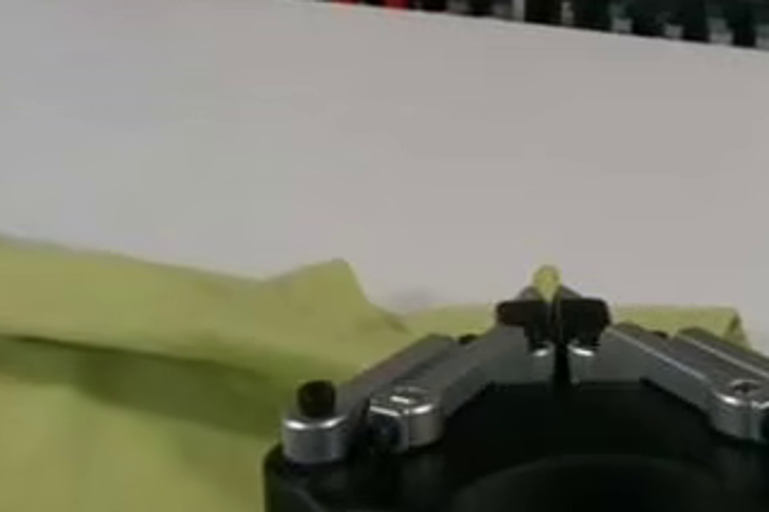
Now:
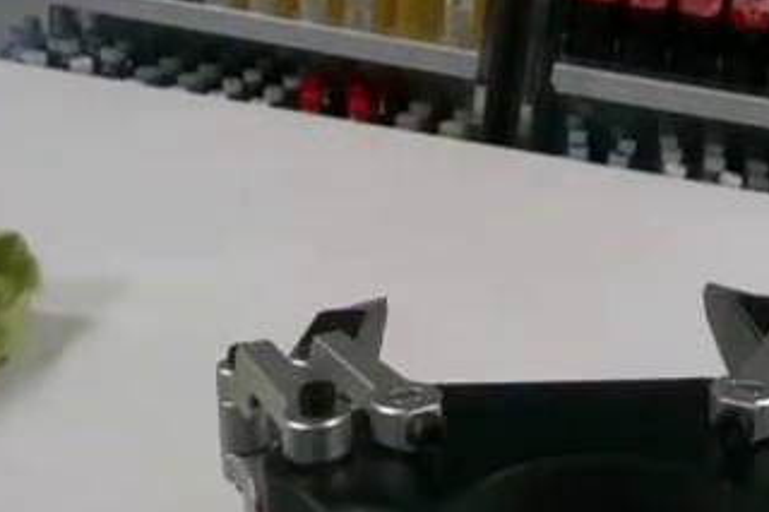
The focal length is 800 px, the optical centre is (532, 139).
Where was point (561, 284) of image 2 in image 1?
[623, 158]
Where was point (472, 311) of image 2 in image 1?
[532, 188]
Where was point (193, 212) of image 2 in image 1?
[235, 105]
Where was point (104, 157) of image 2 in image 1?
[140, 56]
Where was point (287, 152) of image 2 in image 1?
[326, 42]
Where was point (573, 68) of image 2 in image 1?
out of view
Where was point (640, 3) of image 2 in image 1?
out of view
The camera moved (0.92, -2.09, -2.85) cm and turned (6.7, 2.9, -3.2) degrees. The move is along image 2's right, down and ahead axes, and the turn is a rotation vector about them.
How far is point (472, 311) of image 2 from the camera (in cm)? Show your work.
In image 1: (532, 188)
Lens distortion: small
Without the rotation = (532, 188) rotated by (-6.7, -2.9, 3.2) degrees = (486, 282)
Parallax in y = 282 - 311 = -29 px
Pixels from centre = 282 - 139 = 143 px
Depth = (focal length · move down - pixels from centre · move ahead) / parallax = (800 · (-2.09) - 143 · (-2.85)) / (-29) = (-1672 - (-407.55)) / (-29) = -1264.45 / (-29) = 43.6 cm
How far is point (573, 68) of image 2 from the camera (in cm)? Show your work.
In image 1: out of view, so can't triangulate
Estimated depth ≈ 109.5 cm
